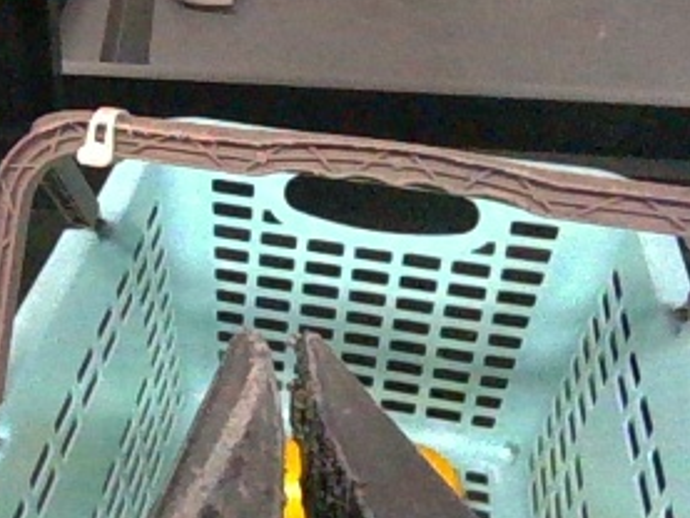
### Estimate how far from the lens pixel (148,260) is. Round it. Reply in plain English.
Along the camera's viewing axis, pixel (148,260) is 54cm out.

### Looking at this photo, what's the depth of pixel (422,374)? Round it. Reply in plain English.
From the viewpoint of this photo, pixel (422,374) is 63cm away.

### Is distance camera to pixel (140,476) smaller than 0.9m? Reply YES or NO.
YES.

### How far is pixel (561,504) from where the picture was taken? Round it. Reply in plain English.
Relative to the camera, pixel (561,504) sits at a depth of 55cm.

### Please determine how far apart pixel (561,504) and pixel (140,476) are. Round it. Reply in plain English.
The distance from pixel (561,504) to pixel (140,476) is 22cm.

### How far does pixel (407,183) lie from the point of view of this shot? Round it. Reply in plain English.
From the viewpoint of this photo, pixel (407,183) is 34cm away.

